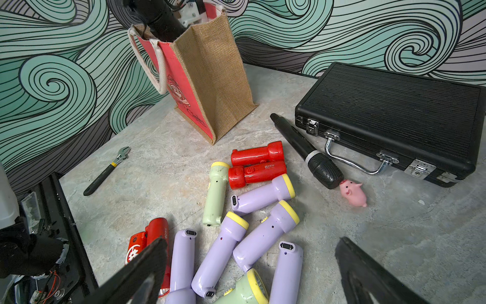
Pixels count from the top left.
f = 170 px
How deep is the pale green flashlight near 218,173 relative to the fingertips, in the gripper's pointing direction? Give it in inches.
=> 9.7 inches
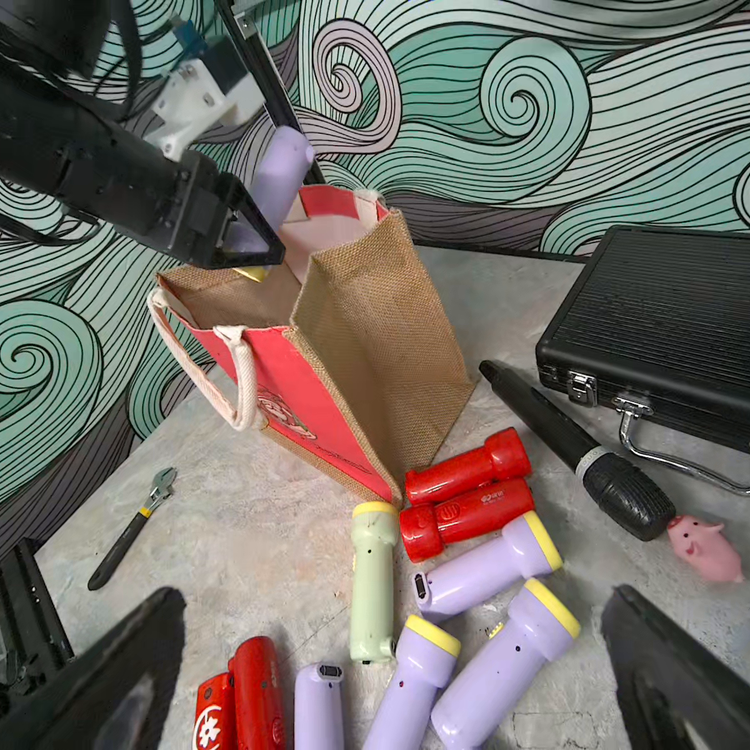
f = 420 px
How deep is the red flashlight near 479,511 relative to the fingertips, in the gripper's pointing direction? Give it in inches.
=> 8.9 inches
